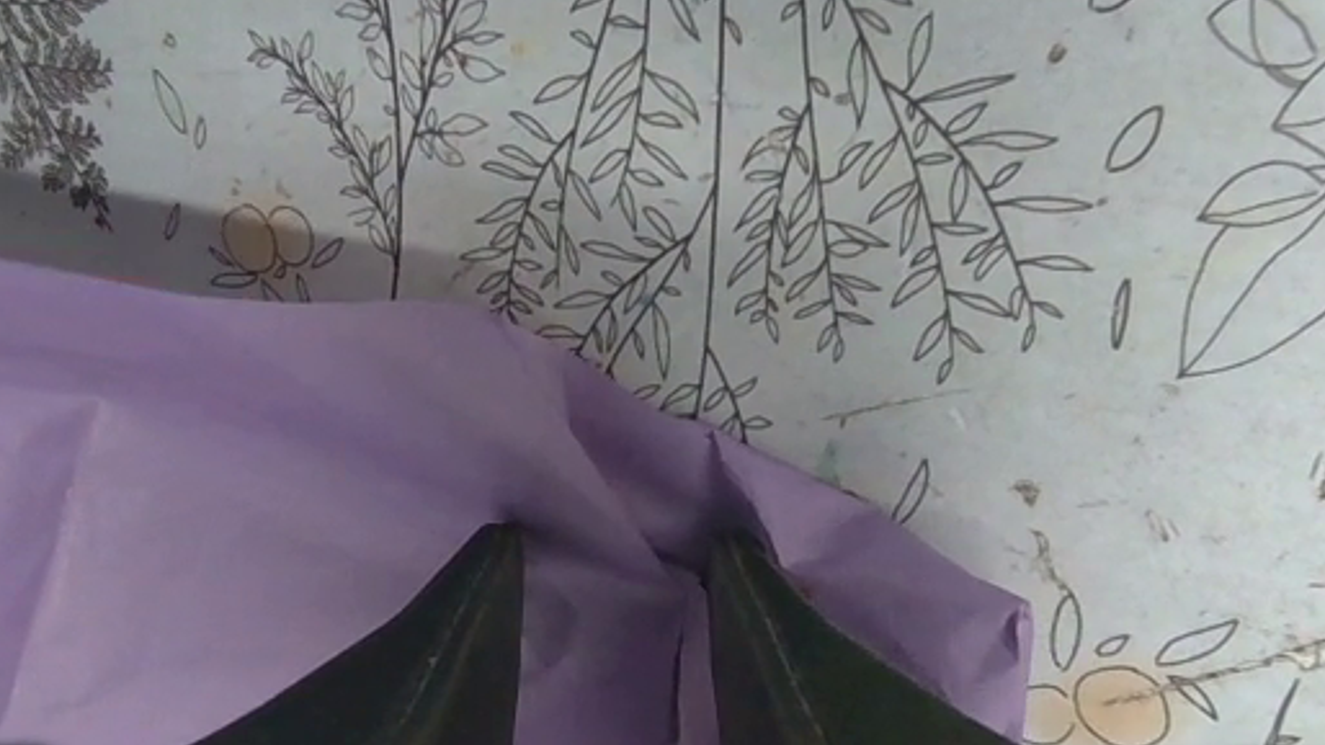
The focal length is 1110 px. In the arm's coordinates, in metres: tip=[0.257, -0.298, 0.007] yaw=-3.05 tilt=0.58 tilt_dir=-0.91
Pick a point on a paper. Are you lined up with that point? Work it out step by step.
Paper: pixel (16, 503)
Spot straight below the gripper: (623, 551)
Offset right in the picture: about -0.100 m
Offset up in the picture: about -0.006 m, after correcting for the viewing angle (in raw pixels, the point is above the landing spot)
Picture right, in the arm's axes = (cos(yaw), sin(yaw)) = (cos(-3.05), sin(-3.05)) = (-0.996, -0.091)
Picture up, in the arm's axes = (-sin(yaw), cos(yaw)) = (0.091, -0.996)
Move = offset right * picture right + offset up * picture up = -0.100 * (-0.996, -0.091) + (-0.006) * (0.091, -0.996) = (0.099, 0.015) m
New position = tip + move = (0.257, -0.298) + (0.099, 0.015) = (0.356, -0.283) m
Distance to move = sqrt(0.099^2 + 0.015^2) = 0.100 m
Lined up (within 0.02 m)? 0.100 >= 0.02, so no
